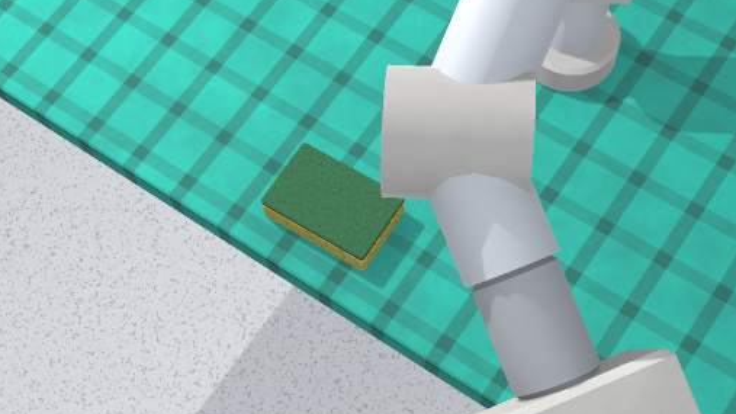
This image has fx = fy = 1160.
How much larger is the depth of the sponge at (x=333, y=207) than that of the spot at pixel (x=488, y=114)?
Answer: Approx. 445 mm.
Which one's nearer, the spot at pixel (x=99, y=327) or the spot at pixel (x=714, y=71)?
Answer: The spot at pixel (x=714, y=71).
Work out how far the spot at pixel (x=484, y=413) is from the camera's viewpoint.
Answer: Approx. 559 mm.
